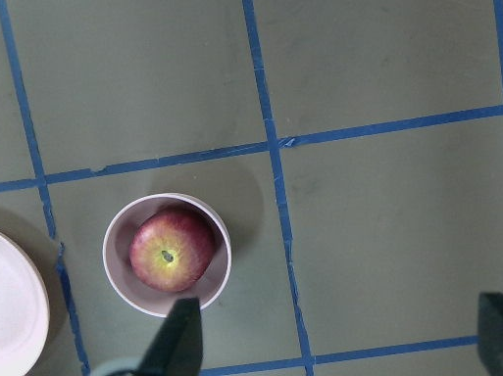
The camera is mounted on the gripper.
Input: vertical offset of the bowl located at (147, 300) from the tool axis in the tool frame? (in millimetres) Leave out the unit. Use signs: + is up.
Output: -121
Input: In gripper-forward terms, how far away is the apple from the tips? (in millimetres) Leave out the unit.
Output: 238
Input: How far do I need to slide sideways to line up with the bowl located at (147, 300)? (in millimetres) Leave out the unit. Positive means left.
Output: 163
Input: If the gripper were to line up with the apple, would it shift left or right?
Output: left
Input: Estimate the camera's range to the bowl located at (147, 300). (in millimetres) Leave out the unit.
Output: 434
